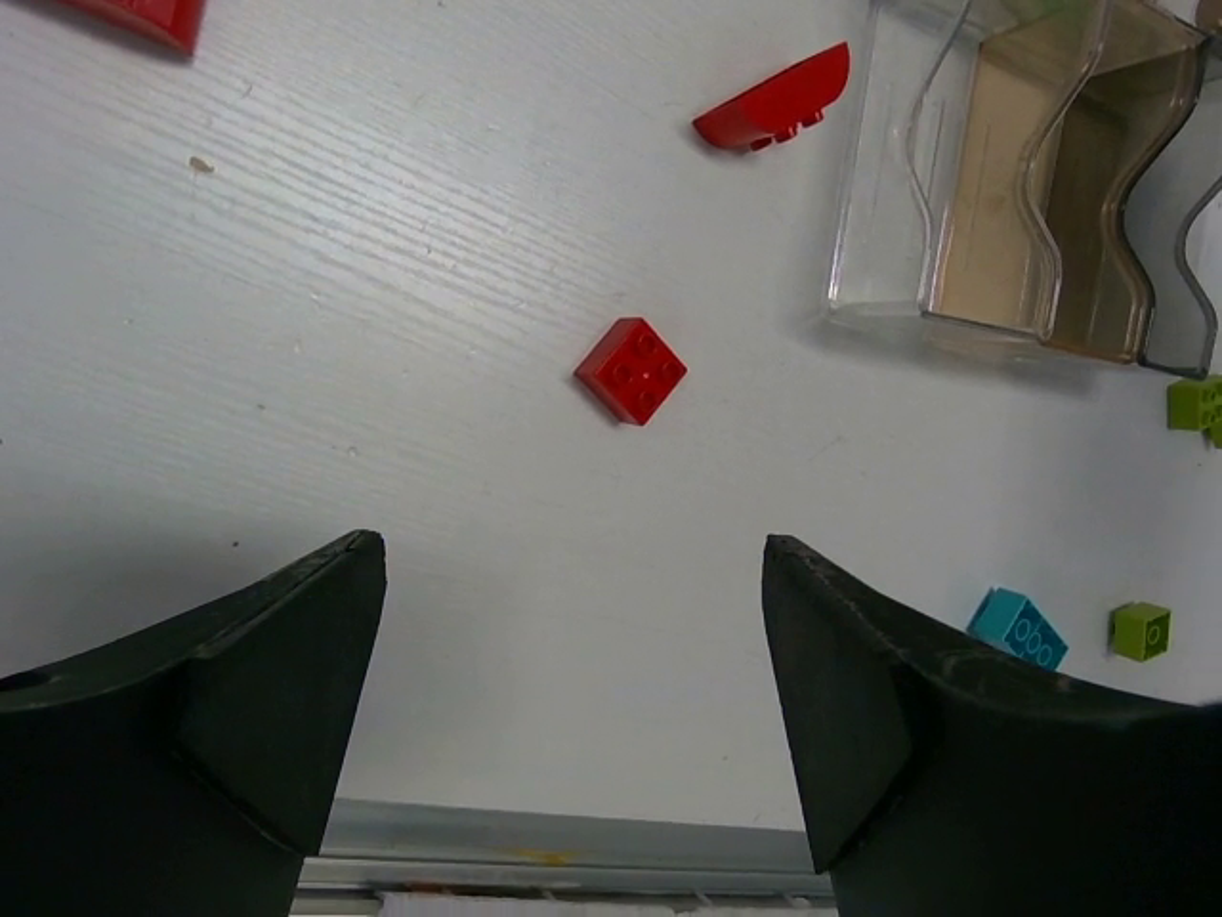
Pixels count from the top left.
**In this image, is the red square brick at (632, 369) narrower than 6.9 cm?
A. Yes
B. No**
A

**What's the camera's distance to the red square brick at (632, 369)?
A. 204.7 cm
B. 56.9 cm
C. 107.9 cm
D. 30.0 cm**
D

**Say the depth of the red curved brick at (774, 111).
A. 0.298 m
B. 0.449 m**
A

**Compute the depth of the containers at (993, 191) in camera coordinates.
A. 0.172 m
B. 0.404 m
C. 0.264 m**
B

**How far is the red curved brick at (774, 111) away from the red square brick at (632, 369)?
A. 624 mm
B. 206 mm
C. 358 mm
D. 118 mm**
D

